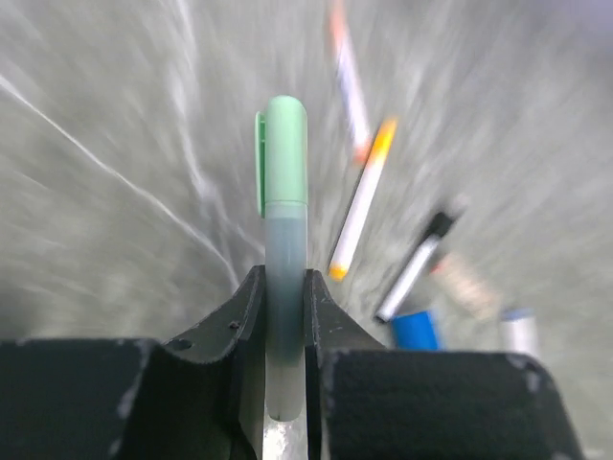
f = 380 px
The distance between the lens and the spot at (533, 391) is 0.03 m.
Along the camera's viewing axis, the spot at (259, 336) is 0.08 m out.
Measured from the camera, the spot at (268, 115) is 0.13 m away.
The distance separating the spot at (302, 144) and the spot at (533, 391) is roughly 0.11 m.
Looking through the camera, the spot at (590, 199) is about 0.36 m away.
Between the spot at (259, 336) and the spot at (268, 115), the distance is 0.08 m.
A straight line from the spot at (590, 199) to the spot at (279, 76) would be 0.32 m long.
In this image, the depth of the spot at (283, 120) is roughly 0.13 m.
